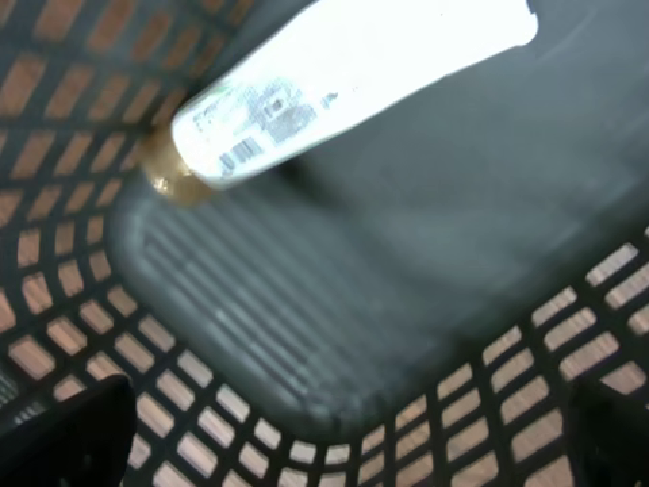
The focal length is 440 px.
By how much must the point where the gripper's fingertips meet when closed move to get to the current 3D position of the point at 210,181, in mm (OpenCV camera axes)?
(-64, -67, 144)

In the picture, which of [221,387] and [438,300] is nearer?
[438,300]

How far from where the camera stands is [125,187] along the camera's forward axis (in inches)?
11.05

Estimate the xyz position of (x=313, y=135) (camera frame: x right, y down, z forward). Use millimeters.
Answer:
(-6, -55, 226)

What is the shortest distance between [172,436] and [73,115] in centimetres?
18.0

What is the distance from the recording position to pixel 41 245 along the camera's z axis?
0.250 metres

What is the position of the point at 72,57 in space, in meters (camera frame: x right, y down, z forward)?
(-0.099, -0.073, 0.175)

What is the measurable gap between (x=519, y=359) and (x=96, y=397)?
8.19 inches

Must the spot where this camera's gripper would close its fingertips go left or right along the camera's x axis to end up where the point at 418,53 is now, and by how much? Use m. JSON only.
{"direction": "right", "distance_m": 0.043}

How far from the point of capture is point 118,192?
27.9cm

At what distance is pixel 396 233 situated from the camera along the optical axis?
269 millimetres

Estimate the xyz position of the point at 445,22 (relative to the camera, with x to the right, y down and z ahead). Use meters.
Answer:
(0.058, -0.106, 0.208)

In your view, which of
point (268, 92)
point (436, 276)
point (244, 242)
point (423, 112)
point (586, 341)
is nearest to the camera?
point (586, 341)

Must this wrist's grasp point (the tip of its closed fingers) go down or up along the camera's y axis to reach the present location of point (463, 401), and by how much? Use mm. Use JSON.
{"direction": "down", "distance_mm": 54}

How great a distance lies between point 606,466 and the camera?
0.073 metres

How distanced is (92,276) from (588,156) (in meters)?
0.303

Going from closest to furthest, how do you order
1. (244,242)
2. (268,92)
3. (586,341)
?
(586,341) < (268,92) < (244,242)

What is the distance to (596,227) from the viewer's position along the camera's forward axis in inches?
9.35

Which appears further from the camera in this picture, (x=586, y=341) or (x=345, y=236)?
(x=345, y=236)

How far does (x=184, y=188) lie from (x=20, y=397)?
0.130 meters

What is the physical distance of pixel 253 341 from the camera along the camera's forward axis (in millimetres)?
313

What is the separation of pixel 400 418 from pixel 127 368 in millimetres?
171

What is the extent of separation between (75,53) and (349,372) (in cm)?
23.7

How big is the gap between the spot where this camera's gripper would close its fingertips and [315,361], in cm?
21.8

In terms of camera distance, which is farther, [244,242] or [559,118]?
[244,242]

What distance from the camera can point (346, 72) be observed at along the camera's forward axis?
0.218 meters

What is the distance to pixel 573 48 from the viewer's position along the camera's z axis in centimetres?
22.0
